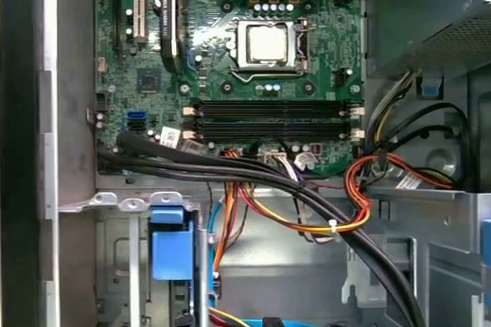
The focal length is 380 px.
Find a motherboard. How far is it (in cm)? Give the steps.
Location: (229, 50)
Opposite edges: (96, 63), (360, 63)
Apparent span = 360 − 96 = 264 px
True span ≈ 24.5 cm
Distance from the camera = focal length × true span / apparent span = 380 × 24.5 / 264 = 35.3 cm
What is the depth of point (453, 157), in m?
0.357
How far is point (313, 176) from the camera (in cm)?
34.4
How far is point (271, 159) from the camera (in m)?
0.320
